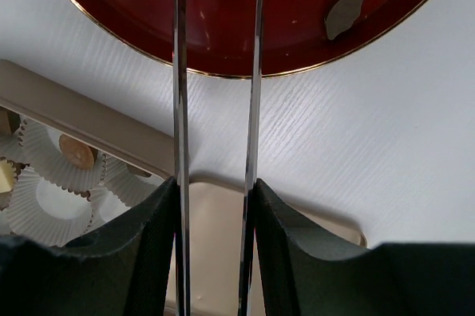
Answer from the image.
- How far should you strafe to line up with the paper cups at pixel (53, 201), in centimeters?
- Left by 15.3 centimeters.
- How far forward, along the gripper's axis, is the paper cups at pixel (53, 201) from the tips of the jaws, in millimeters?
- Approx. 61 millimeters.
